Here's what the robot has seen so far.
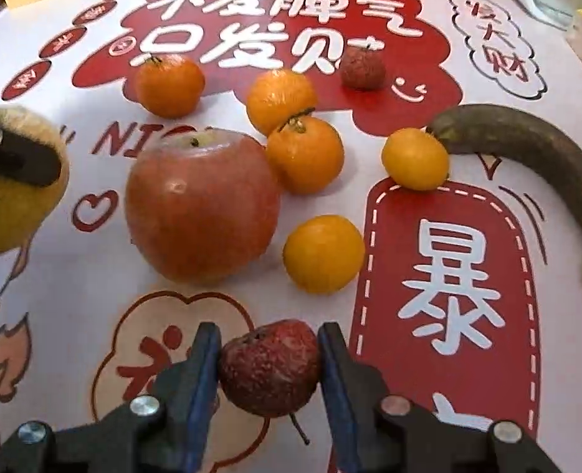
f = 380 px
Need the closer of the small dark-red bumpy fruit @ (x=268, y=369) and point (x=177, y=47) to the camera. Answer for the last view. the small dark-red bumpy fruit @ (x=268, y=369)
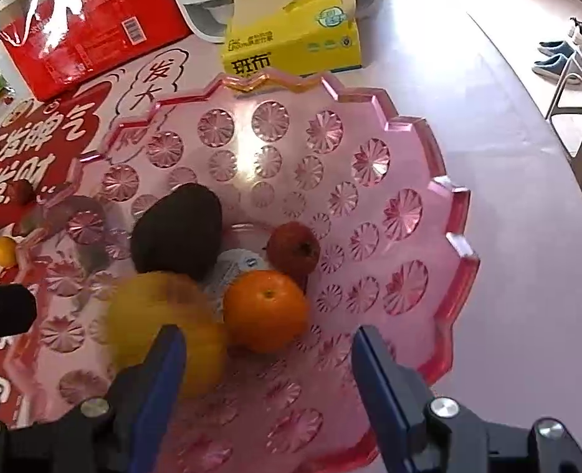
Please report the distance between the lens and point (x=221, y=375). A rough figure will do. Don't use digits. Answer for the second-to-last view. ten centimetres
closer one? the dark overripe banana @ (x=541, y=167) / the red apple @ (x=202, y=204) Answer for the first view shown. the red apple
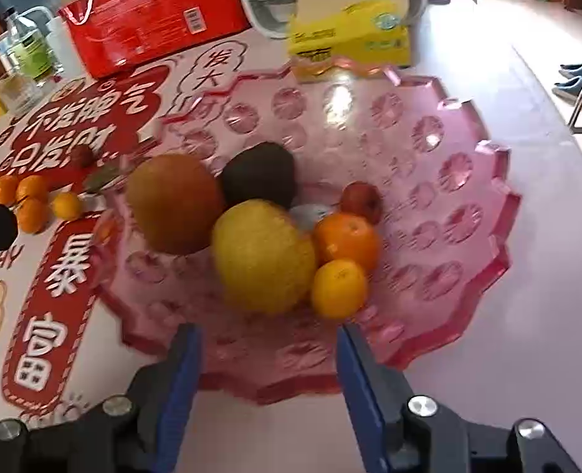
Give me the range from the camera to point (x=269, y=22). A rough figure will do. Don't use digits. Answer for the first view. thirty centimetres
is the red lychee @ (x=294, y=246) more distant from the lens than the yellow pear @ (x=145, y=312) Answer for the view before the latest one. yep
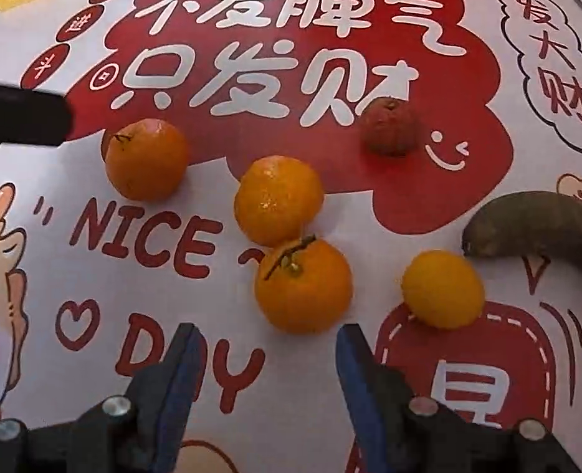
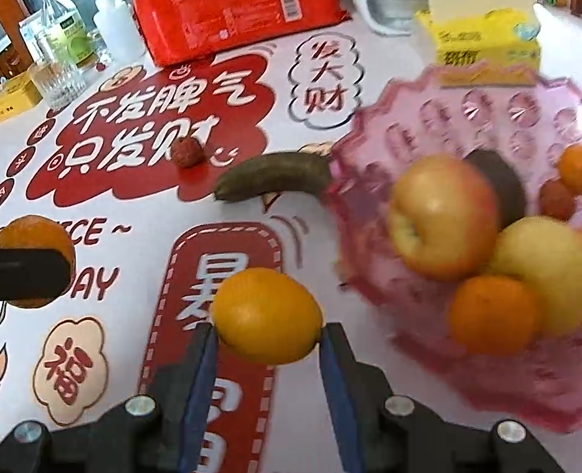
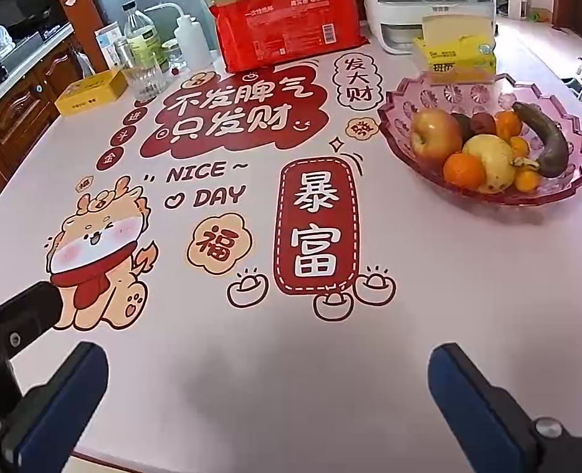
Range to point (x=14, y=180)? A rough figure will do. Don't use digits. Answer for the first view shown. twelve centimetres
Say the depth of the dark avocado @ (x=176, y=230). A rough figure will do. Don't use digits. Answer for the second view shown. twenty-two centimetres
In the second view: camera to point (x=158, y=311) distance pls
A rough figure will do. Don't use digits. sixteen centimetres
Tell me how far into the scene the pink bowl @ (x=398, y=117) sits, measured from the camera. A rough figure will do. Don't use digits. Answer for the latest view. forty-six centimetres
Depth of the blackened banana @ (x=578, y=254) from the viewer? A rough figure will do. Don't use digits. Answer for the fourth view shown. fifteen centimetres
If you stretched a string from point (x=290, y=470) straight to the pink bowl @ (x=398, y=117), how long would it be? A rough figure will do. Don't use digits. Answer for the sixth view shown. forty-one centimetres
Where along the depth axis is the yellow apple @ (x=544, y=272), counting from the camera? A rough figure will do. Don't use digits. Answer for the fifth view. sixteen centimetres
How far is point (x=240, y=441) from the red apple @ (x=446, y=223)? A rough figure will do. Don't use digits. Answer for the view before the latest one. seventeen centimetres
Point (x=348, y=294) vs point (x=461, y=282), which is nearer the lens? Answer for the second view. point (x=461, y=282)
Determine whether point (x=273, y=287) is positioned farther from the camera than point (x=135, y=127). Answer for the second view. nope
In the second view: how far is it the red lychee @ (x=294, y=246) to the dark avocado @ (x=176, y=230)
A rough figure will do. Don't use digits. seven centimetres
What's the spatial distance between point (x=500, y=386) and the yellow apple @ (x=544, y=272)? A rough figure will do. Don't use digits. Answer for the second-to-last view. six centimetres
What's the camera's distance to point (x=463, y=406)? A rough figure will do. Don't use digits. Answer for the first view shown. fourteen centimetres
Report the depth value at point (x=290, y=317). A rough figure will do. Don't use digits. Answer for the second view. nineteen centimetres
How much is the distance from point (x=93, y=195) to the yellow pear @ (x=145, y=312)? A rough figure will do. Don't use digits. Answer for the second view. fourteen centimetres
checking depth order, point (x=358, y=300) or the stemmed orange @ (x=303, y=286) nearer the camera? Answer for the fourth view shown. the stemmed orange @ (x=303, y=286)
